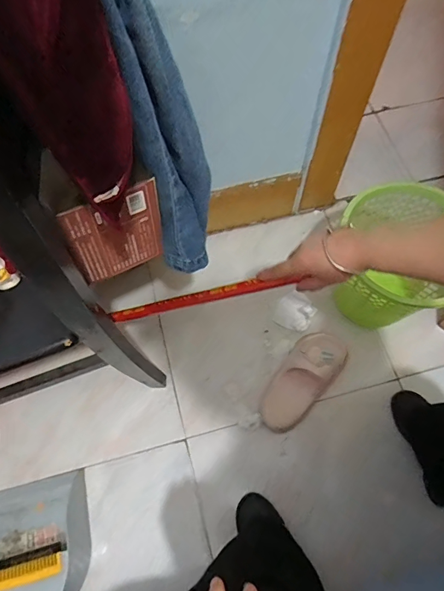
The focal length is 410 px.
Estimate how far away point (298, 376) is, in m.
0.846
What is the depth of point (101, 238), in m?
0.487
